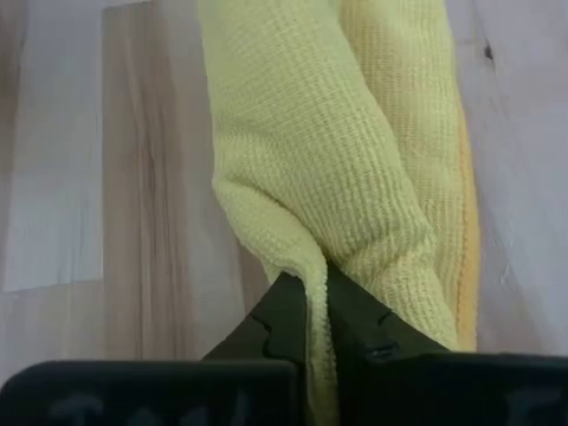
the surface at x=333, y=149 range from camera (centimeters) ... 10
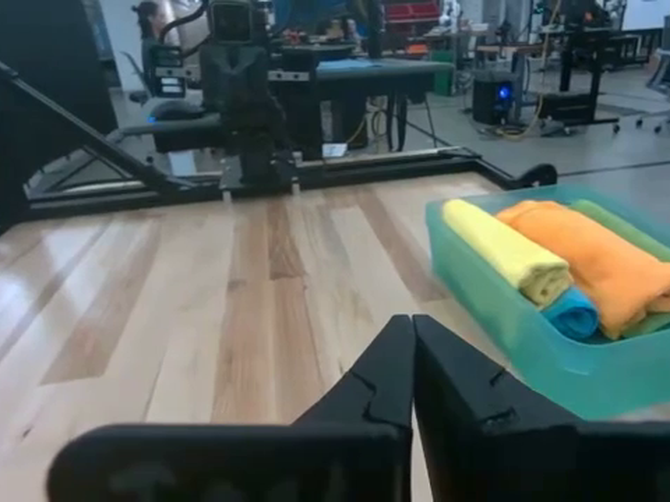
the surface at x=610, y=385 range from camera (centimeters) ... 27
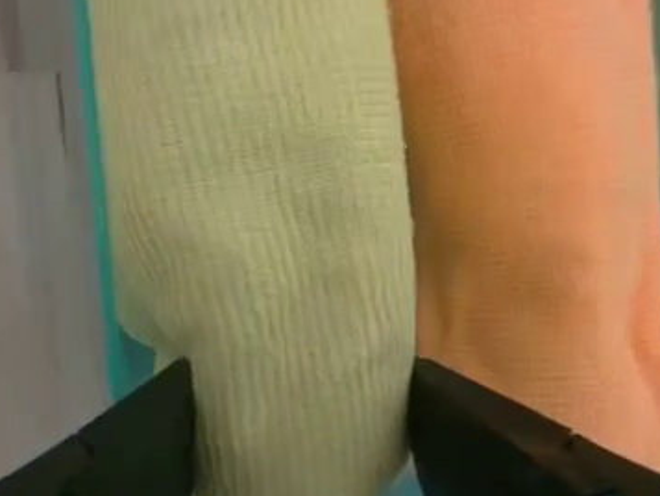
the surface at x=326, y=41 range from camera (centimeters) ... 10
